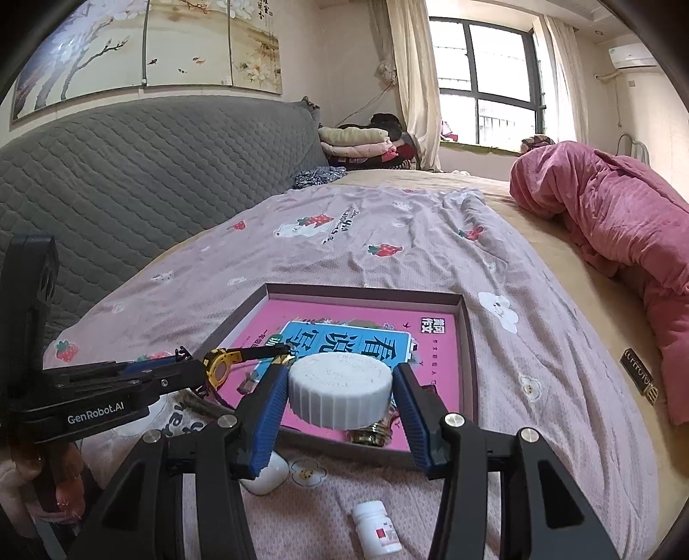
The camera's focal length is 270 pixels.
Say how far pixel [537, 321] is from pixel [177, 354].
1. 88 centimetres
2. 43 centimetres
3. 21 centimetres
2.

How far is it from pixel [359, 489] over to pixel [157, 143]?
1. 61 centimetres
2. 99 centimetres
2.

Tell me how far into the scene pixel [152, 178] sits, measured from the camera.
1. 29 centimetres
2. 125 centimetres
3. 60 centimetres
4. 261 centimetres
3.

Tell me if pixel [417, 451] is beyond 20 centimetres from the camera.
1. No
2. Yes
1.

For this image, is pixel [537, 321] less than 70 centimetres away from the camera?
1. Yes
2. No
1.

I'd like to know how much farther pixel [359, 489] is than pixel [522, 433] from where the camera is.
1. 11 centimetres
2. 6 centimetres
1.

